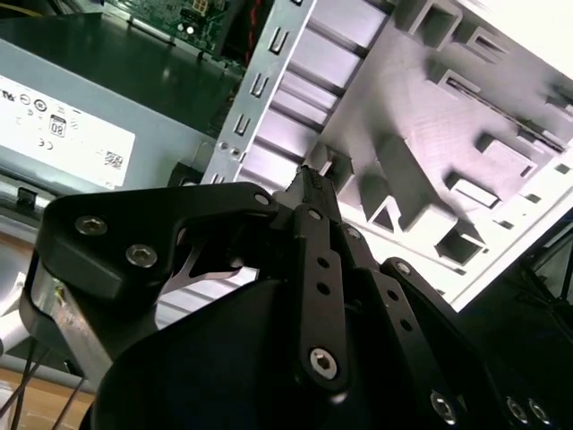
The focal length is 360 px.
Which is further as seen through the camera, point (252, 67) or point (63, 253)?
point (252, 67)

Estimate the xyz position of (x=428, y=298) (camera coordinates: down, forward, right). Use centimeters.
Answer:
(2.7, 11.1, 4.5)

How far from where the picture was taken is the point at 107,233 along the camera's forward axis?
0.254ft

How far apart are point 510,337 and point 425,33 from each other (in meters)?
1.781

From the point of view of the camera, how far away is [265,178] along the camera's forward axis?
0.386m

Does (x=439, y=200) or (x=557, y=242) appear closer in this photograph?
(x=439, y=200)

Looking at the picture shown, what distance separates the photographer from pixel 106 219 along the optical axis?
8.0 centimetres

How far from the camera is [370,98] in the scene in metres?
0.331

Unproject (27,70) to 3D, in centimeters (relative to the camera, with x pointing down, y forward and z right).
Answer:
(-7.5, 18.5, -13.6)

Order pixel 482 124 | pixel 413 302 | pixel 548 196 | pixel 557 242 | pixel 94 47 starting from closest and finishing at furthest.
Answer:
pixel 413 302
pixel 94 47
pixel 482 124
pixel 548 196
pixel 557 242

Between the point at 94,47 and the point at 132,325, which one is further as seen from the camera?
the point at 94,47

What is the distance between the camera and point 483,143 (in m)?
0.343

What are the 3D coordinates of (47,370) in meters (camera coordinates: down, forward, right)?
(0.388, 0.860, -0.582)

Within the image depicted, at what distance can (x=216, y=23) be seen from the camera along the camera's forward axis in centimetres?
29.7

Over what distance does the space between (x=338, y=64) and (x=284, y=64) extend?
7.03 inches

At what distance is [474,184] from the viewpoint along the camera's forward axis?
1.190 ft

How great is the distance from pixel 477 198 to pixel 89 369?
38.5 cm

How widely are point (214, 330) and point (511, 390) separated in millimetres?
73

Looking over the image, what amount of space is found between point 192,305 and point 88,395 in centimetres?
61.0

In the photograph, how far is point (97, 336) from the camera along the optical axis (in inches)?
2.70

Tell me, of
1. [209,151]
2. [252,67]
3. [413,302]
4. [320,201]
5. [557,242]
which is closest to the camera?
[413,302]

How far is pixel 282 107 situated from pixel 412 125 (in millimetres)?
127

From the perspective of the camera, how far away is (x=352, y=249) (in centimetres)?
11.9
